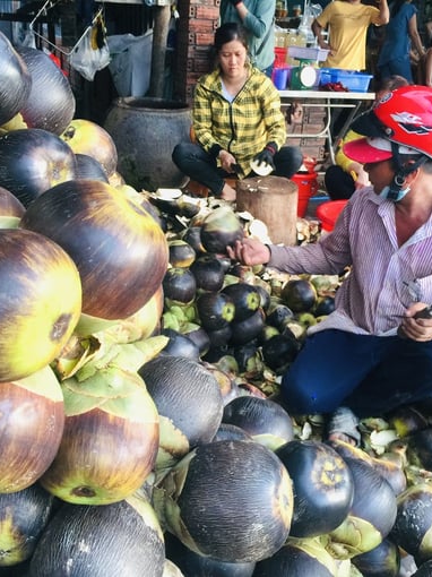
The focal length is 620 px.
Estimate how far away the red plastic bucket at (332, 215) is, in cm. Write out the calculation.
Edges: (343, 200), (325, 231)
Physical size ≈ 29.6 cm
Apparent size = √((343 − 325)² + (231 − 200)²) = 36 px
Depth = focal length × physical size / apparent size = 620 × 29.6 / 36 = 509.8 cm
